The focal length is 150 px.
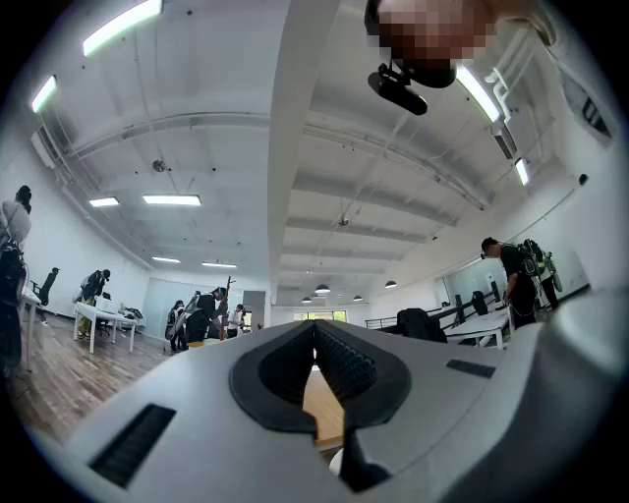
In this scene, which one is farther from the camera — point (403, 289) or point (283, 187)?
point (403, 289)

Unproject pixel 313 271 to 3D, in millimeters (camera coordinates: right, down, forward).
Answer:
(-53, 961, 6343)

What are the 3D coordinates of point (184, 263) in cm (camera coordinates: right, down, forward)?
(-530.3, 58.9, 491.9)

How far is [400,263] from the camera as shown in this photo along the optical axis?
6.73 metres

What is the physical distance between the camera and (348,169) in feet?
8.94

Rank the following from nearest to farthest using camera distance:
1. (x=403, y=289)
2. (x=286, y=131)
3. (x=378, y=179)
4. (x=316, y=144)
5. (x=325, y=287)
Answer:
(x=286, y=131) < (x=316, y=144) < (x=378, y=179) < (x=325, y=287) < (x=403, y=289)

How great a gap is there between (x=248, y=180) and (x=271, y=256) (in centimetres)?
172.6

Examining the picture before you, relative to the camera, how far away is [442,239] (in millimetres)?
5410

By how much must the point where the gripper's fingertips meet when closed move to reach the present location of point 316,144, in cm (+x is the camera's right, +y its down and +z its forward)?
(3.9, -185.4, 213.6)

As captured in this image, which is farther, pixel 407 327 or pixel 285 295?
pixel 285 295

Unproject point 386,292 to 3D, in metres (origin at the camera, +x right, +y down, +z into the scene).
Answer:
(3.582, 2.126, 6.769)

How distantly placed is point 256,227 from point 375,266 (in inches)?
225.24

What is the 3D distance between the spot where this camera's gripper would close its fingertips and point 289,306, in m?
6.70

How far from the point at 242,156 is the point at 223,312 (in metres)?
2.61

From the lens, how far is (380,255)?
6263 mm

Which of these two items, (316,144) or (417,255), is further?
(417,255)

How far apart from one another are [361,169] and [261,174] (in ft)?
6.59

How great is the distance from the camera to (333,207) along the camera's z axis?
150.59 inches

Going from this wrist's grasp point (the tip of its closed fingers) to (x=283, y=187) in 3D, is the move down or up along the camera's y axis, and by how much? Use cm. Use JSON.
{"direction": "up", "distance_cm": 59.4}

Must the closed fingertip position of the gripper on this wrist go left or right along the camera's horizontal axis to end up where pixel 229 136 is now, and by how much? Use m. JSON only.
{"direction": "left", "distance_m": 1.416}

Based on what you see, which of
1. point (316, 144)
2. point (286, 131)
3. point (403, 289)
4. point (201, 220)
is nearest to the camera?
point (286, 131)

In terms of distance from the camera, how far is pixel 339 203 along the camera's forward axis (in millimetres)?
3692

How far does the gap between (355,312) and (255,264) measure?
5177mm

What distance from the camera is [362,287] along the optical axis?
7.38m

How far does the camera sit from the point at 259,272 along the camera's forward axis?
584.5cm

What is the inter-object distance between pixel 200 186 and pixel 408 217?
5.80 meters

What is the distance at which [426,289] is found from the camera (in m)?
5.82
